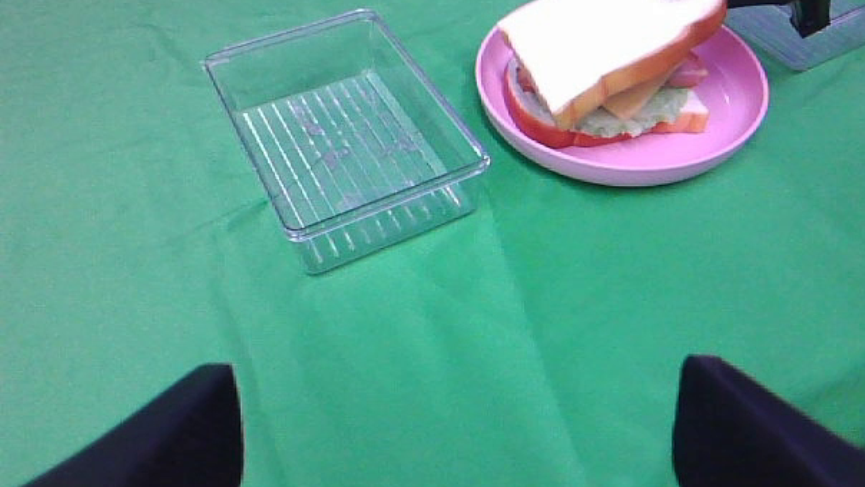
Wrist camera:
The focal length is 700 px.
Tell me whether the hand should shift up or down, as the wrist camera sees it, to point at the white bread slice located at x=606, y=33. Go up to aim at the white bread slice located at x=606, y=33.
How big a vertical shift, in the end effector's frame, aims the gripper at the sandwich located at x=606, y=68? Target offset 0.4 cm up.
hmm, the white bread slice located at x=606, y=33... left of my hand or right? The answer is right.
